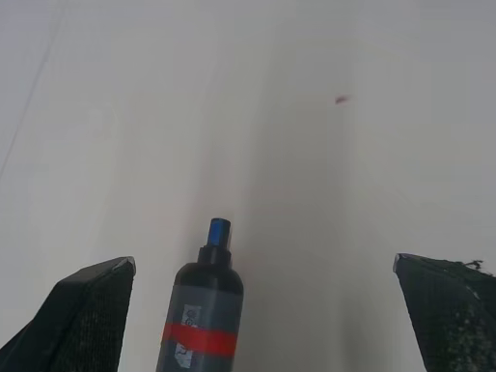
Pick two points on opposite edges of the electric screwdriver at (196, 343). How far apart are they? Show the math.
Physical span ≈ 3.3 cm
Edges: (162, 338), (235, 349)
Apparent span = √((235 − 162)² + (349 − 338)²) = 74 px
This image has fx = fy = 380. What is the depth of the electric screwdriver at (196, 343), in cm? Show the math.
Depth = focal length × physical span / apparent span = 380 × 3.3 / 74 = 16.9 cm
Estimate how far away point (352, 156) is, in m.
0.213
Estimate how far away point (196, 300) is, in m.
0.167
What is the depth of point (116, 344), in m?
0.086
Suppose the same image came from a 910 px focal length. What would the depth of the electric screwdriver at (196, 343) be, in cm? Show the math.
Depth = focal length × physical span / apparent span = 910 × 3.3 / 74 = 40.6 cm
